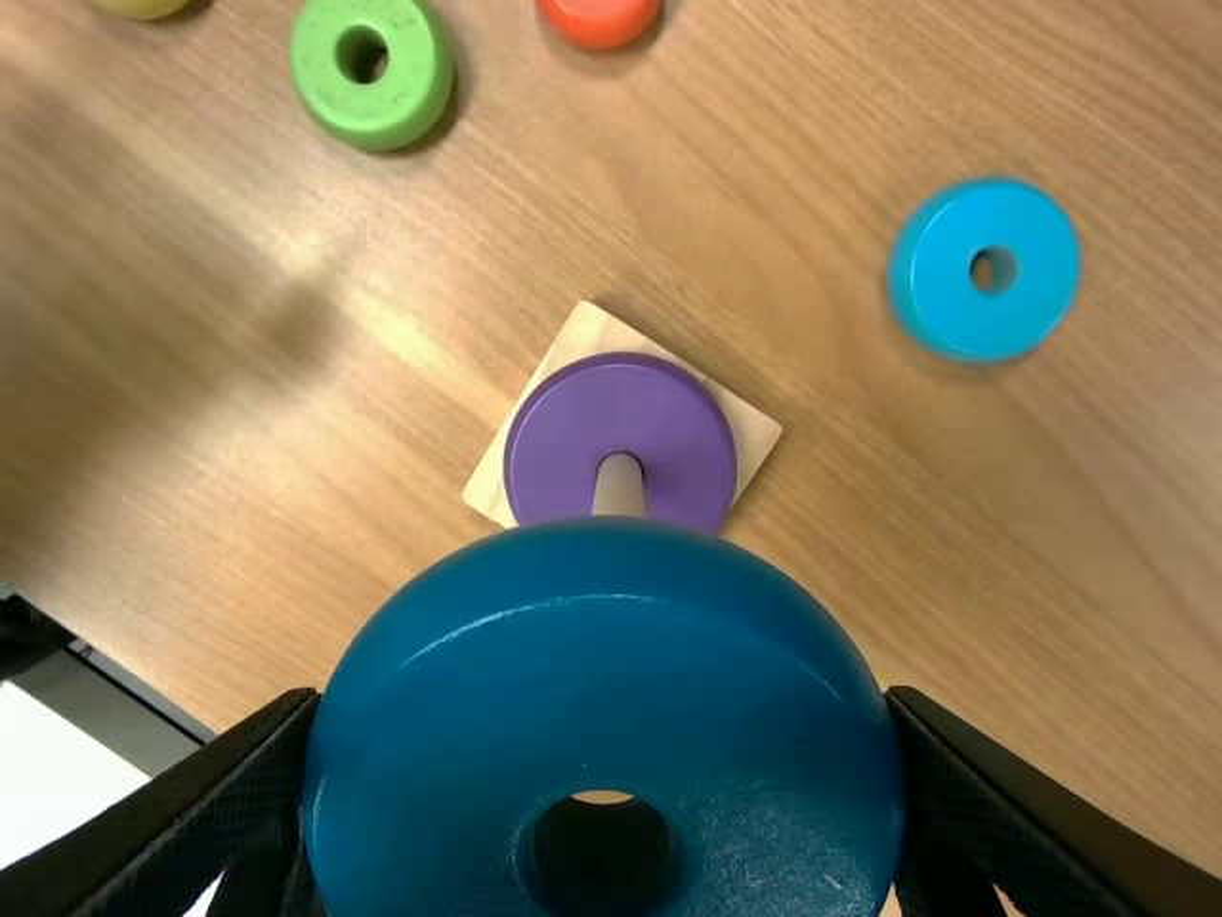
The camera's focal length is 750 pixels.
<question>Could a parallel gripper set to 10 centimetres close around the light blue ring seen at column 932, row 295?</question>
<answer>yes</answer>
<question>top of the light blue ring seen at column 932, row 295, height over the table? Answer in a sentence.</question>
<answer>Measured up from the table, the highest point of the light blue ring seen at column 932, row 295 is at 2.0 centimetres.</answer>
